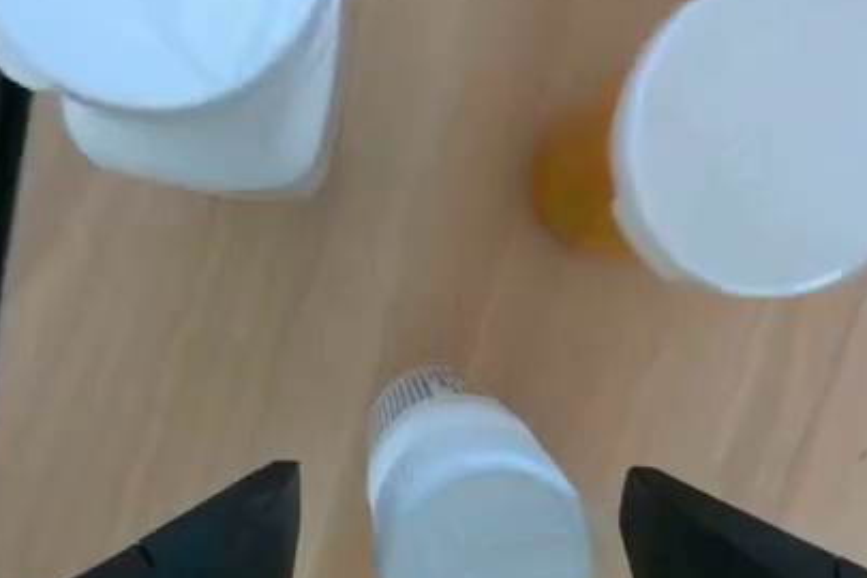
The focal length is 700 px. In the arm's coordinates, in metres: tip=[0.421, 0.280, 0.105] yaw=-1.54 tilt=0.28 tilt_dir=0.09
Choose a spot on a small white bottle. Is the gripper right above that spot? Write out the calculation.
Small white bottle: pixel (476, 536)
Where the gripper would land: (465, 497)
Offset right in the picture ≈ 0.002 m
Offset up in the picture ≈ -0.005 m
Picture right, in the arm's axes = (cos(yaw), sin(yaw)) = (cos(-1.54), sin(-1.54)) = (0.031, -1.000)
Picture up, in the arm's axes = (-sin(yaw), cos(yaw)) = (1.000, 0.031)
Move = offset right * picture right + offset up * picture up = 0.002 * (0.031, -1.000) + (-0.005) * (1.000, 0.031) = (-0.005, -0.002) m
Target = tip + move = (0.421, 0.280) + (-0.005, -0.002) = (0.416, 0.278) m
Distance to move = sqrt((-0.005)^2 + (-0.002)^2) = 0.005 m
Lined up (within 0.02 m)? 0.005 < 0.02, so yes
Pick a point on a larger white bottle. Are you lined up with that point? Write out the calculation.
Larger white bottle: pixel (174, 82)
Where the gripper would land: (465, 497)
Offset right in the picture ≈ -0.036 m
Offset up in the picture ≈ 0.056 m
Picture right, in the arm's axes = (cos(yaw), sin(yaw)) = (cos(-1.54), sin(-1.54)) = (0.031, -1.000)
Picture up, in the arm's axes = (-sin(yaw), cos(yaw)) = (1.000, 0.031)
Move = offset right * picture right + offset up * picture up = -0.036 * (0.031, -1.000) + 0.056 * (1.000, 0.031) = (0.055, 0.038) m
Target = tip + move = (0.421, 0.280) + (0.055, 0.038) = (0.476, 0.318) m
Distance to move = sqrt(0.055^2 + 0.038^2) = 0.067 m
Lined up (within 0.02 m)? 0.067 >= 0.02, so no
